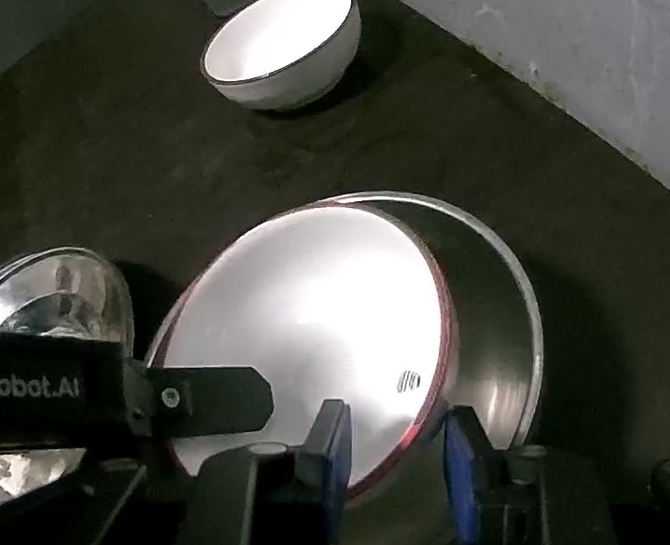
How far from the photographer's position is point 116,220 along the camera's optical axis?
1.219ft

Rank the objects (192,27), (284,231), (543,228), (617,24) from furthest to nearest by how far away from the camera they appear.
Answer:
1. (192,27)
2. (543,228)
3. (617,24)
4. (284,231)

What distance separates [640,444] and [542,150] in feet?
0.44

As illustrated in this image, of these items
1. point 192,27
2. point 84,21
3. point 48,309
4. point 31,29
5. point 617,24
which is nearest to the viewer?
point 617,24

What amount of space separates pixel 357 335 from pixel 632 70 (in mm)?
137

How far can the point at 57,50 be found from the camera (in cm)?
58.2

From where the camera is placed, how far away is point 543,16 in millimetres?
254

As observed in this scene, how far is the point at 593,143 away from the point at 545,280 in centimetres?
7.0

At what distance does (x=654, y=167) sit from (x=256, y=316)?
0.532ft

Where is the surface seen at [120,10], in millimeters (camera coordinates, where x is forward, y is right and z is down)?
(572, -197, -232)

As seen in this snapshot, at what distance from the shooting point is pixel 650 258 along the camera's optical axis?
22.6 cm

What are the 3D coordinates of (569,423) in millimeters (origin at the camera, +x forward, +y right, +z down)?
(205, 73, 48)

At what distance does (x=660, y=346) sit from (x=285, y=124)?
0.744ft

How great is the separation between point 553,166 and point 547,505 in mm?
212

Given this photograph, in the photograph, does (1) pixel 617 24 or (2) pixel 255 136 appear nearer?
(1) pixel 617 24

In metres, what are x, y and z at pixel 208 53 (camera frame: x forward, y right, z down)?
(0.366, -0.071, -0.120)

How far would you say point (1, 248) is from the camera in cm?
41.2

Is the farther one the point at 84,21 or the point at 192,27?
the point at 84,21

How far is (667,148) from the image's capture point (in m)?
0.23

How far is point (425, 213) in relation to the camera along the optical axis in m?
0.19

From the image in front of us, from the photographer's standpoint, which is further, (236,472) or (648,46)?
(648,46)

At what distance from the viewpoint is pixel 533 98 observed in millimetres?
298

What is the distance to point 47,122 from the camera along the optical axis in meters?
0.49
